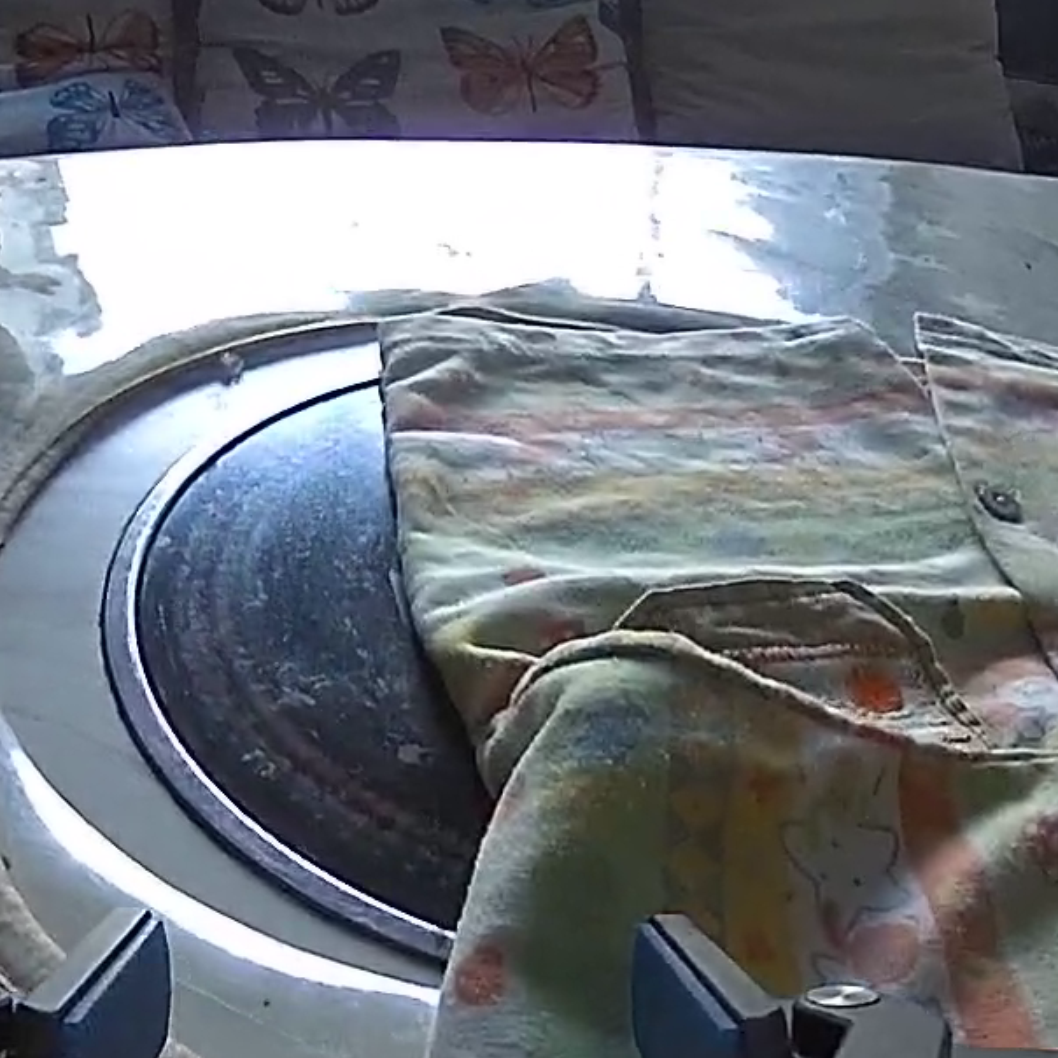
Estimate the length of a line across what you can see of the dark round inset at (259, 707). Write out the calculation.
Real size ~ 6.3 cm
Opposite edges: (134, 740), (425, 665)
Size in the image = sqrt((425 - 134)**2 + (740 - 665)**2) = 301 px
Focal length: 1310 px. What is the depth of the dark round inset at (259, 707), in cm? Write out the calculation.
Depth = focal length * real size / size in the image = 1310 * 6.3 / 301 = 27.4 cm
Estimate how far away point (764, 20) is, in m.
1.679
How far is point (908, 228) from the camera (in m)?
0.518
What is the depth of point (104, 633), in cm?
27.8
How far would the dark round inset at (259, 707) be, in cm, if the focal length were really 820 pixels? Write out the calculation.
Depth = focal length * real size / size in the image = 820 * 6.3 / 301 = 17.2 cm
